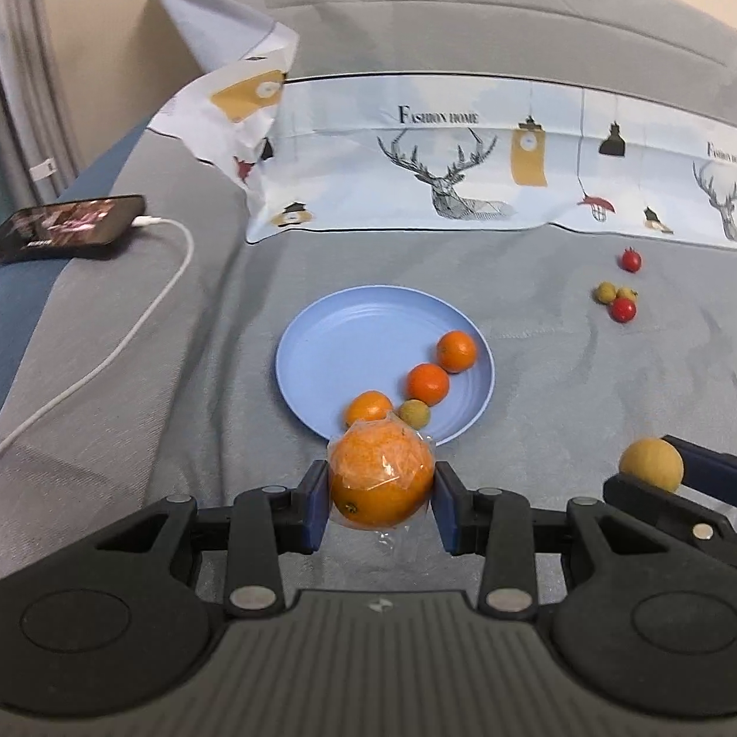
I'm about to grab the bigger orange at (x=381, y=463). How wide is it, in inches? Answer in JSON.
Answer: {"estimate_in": 1.4}
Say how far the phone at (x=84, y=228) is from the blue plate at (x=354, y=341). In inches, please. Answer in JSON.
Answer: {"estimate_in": 10.7}
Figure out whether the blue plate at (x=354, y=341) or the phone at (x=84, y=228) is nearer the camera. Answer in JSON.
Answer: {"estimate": "phone"}
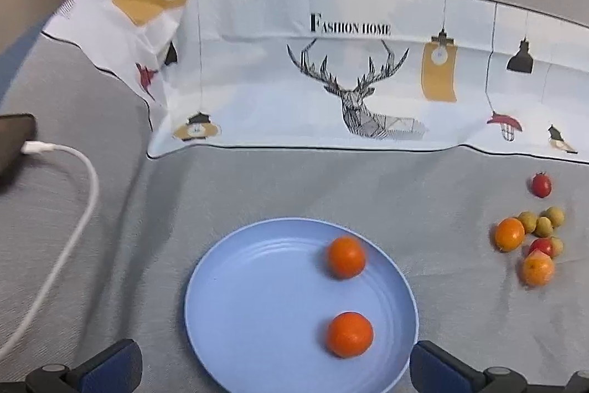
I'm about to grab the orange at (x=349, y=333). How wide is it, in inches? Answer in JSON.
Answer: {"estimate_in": 1.5}
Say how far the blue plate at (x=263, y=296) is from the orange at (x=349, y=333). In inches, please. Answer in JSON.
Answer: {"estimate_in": 3.4}
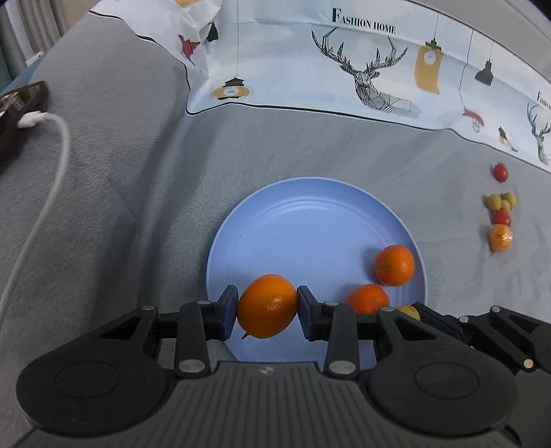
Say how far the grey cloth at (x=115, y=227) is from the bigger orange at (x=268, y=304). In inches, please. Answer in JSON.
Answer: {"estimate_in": 4.4}
